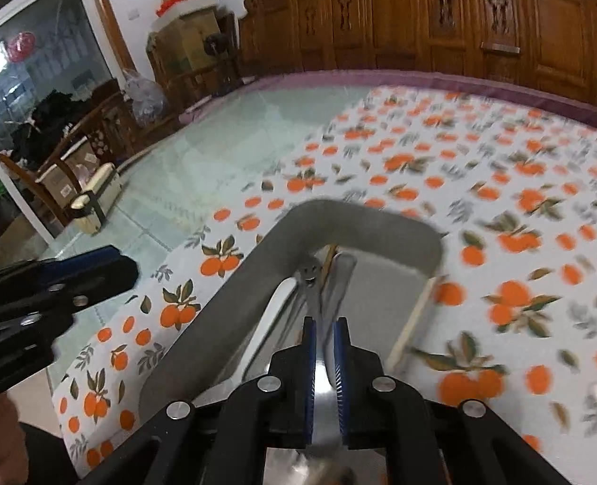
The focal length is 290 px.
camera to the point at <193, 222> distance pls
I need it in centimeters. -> 37.6cm
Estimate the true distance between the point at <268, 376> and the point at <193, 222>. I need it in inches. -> 13.0in
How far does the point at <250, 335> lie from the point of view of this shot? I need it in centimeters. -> 21.8cm
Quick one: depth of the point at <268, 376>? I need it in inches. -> 3.1in
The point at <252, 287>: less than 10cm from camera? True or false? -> False
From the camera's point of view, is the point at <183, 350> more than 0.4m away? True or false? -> False
